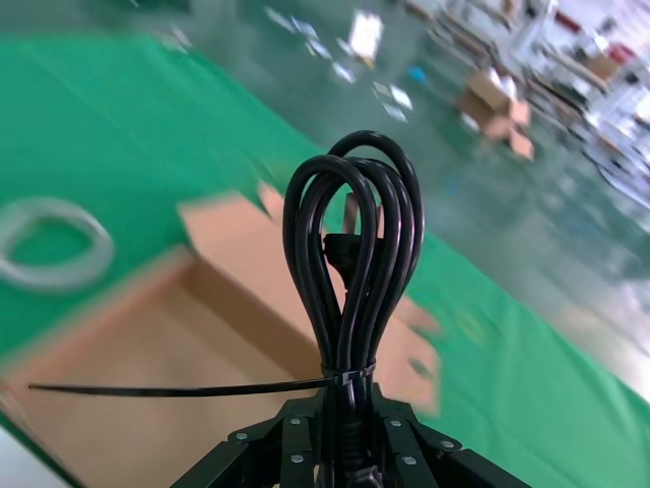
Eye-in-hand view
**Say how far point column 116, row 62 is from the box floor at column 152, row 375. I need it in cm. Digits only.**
52.8

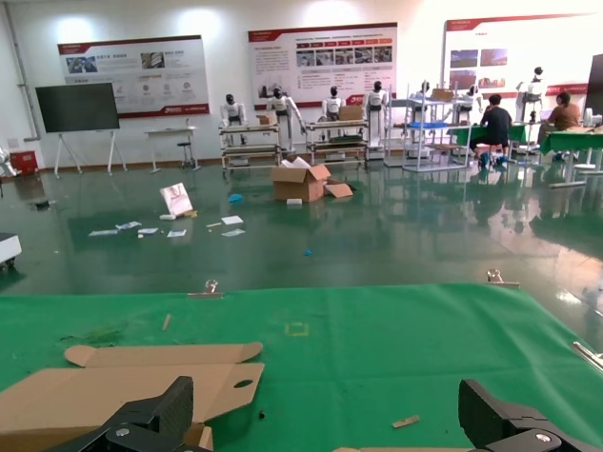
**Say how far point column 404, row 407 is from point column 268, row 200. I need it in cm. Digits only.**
446.5

